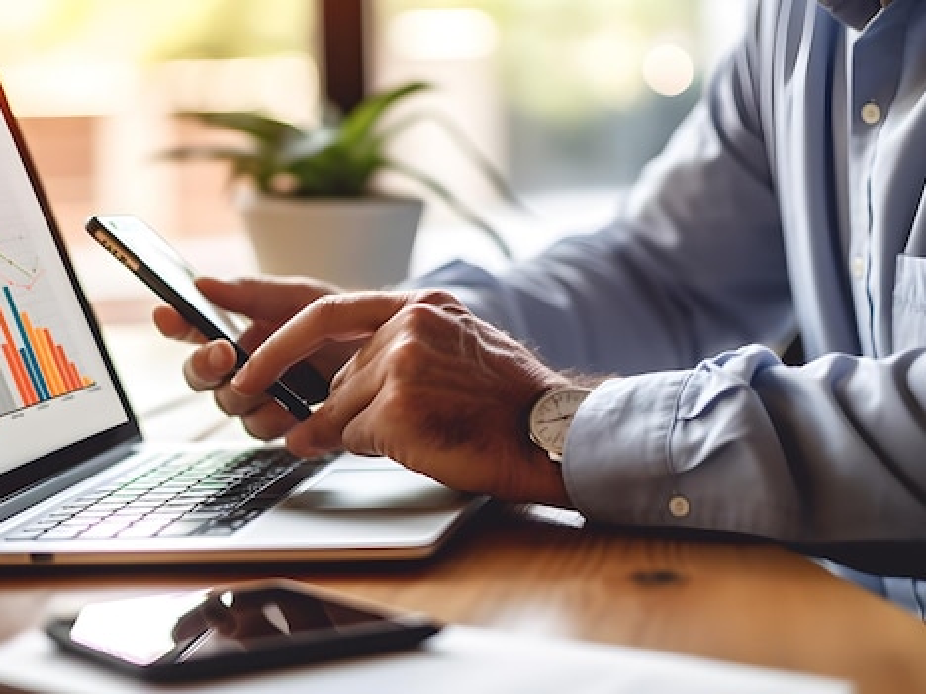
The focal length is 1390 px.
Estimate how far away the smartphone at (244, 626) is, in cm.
56.2
